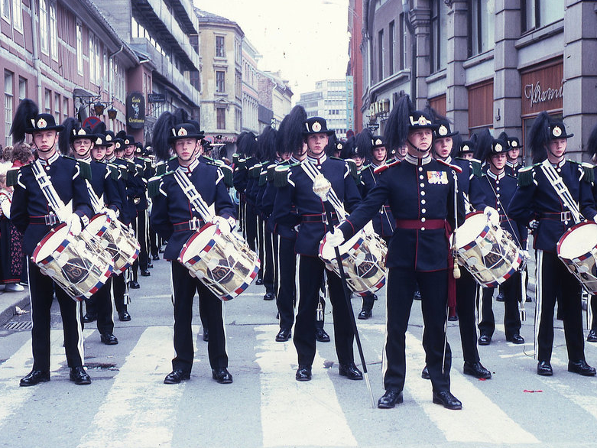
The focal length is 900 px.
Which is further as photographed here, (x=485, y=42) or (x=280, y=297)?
(x=485, y=42)

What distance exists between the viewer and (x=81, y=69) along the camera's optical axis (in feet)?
109

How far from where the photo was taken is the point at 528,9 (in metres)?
21.7

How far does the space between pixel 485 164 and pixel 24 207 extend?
5.75 meters

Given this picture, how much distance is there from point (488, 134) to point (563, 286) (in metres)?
3.40

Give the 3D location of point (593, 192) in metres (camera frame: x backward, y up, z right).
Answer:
(-8.93, 0.32, 2.94)

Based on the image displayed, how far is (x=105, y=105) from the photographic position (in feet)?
104

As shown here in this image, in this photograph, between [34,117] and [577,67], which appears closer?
[34,117]

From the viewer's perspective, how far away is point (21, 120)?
8100 mm

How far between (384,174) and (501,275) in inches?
54.2

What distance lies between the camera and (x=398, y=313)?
7136mm

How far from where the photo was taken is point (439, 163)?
23.7 feet

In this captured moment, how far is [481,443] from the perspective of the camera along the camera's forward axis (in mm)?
5870

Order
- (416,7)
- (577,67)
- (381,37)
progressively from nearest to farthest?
1. (577,67)
2. (416,7)
3. (381,37)

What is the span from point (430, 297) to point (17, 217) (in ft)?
12.0

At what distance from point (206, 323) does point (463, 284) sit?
8.83 feet

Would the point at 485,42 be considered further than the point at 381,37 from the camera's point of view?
No

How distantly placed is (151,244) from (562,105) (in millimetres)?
9061

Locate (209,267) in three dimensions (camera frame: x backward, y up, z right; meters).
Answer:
(-7.50, -0.36, -0.74)

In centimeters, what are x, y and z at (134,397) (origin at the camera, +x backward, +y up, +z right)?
(-731, -140, -133)

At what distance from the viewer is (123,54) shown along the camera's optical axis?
41778 millimetres

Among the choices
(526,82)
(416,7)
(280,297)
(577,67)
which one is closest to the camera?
(280,297)

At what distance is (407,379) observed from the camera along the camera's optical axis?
790 cm
